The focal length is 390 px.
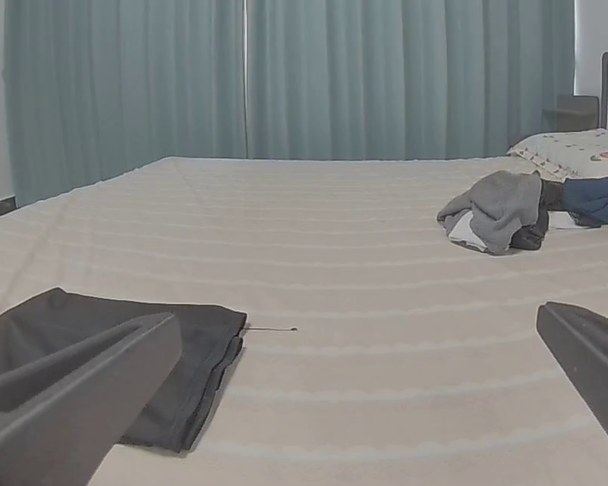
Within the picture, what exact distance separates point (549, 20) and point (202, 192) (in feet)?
5.945

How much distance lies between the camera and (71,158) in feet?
7.033

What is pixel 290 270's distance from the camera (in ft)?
2.252

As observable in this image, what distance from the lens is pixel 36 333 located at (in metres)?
0.464

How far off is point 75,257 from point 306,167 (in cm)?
95.3

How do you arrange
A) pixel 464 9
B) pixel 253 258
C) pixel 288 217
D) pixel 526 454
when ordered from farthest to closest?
1. pixel 464 9
2. pixel 288 217
3. pixel 253 258
4. pixel 526 454

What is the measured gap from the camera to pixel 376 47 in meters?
1.671

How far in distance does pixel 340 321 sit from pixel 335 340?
0.042 meters

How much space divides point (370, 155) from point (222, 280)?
1383 millimetres

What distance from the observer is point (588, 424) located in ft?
1.029

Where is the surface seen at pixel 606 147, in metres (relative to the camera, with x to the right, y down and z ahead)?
(0.972, -0.250, 1.025)

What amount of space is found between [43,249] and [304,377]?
61.3cm

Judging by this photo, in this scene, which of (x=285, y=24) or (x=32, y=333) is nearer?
(x=32, y=333)

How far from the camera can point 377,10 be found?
1.602 meters

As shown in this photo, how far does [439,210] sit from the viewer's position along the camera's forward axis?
936 millimetres

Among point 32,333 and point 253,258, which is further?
point 253,258

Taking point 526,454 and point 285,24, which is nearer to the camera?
point 526,454

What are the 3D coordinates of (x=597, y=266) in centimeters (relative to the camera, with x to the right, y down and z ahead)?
(49.2, 6.9, 57.7)

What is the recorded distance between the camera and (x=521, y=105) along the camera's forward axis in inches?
67.60

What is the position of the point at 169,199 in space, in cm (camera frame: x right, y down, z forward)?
(-37.8, -10.9, 109.3)

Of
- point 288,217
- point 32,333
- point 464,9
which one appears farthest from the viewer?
point 464,9

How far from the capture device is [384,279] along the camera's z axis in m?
0.639

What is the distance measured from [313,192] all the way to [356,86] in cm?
87.6
